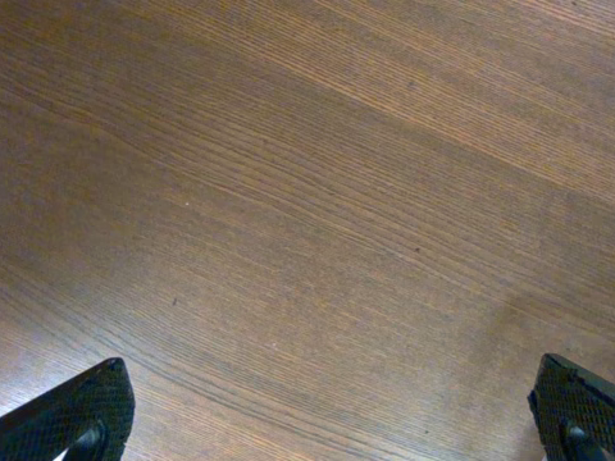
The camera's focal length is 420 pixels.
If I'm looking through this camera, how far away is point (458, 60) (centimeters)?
Around 32.4 centimeters.
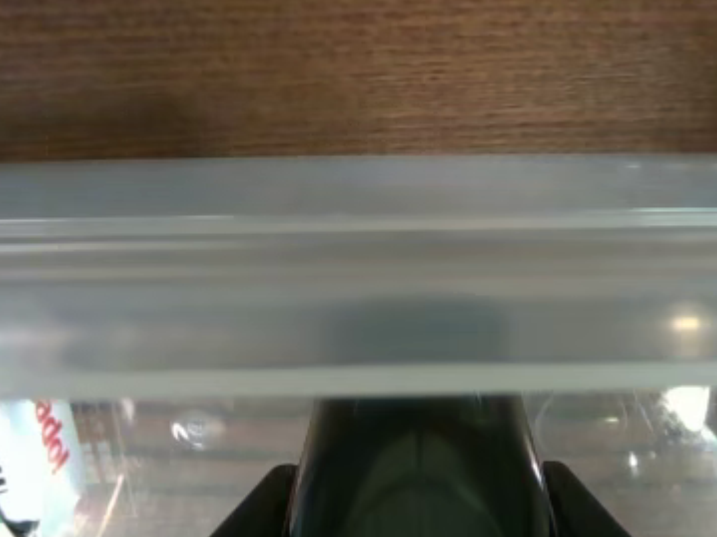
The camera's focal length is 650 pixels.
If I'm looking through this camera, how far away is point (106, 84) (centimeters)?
Around 13.0 centimeters.
